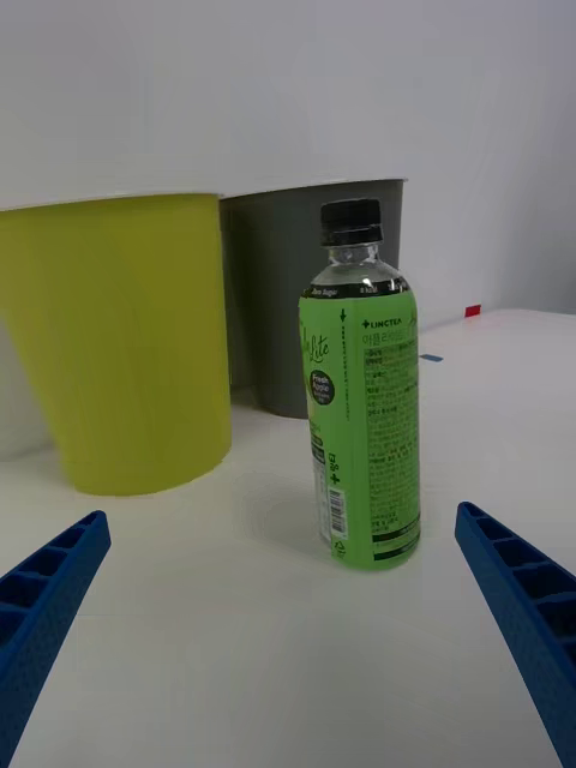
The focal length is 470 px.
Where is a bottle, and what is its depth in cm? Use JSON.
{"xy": [359, 331], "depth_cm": 22.7}
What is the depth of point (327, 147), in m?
0.599
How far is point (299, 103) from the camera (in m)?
0.568
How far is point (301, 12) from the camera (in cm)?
54.2
